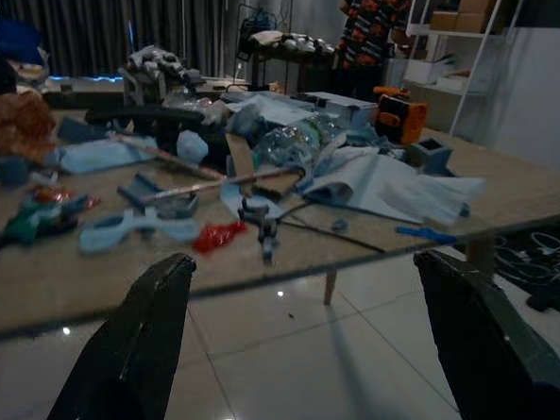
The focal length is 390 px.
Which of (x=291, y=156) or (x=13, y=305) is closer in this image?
(x=13, y=305)

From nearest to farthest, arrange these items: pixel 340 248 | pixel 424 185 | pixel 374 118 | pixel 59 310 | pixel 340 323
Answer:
pixel 59 310 → pixel 340 248 → pixel 424 185 → pixel 374 118 → pixel 340 323

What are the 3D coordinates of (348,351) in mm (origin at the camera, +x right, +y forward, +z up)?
(207, 1146, -424)

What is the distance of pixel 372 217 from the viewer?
0.439 m

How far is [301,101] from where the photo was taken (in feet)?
2.692

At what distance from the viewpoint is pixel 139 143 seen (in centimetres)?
53.9

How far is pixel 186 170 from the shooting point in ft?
1.685

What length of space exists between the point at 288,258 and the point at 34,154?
0.357 meters

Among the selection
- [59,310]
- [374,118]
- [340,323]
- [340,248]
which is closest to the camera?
[59,310]

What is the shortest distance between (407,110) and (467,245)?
10.68 inches

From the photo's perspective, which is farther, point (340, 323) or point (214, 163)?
point (340, 323)

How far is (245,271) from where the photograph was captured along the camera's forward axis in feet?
1.080

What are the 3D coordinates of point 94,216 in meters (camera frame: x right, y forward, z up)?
(-0.183, 0.379, -0.007)

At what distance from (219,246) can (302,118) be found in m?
0.333

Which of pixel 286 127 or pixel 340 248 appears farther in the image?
pixel 286 127

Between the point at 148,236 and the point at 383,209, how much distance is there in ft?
0.867

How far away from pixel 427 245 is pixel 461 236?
5.1 cm

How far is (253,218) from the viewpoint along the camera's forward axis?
1.317 feet

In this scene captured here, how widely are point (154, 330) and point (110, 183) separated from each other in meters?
0.423

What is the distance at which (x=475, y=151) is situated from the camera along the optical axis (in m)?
0.749

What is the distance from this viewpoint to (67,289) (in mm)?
288

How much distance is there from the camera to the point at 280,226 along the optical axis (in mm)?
402

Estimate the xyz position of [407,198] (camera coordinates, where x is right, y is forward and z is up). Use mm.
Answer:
(152, 459, 13)
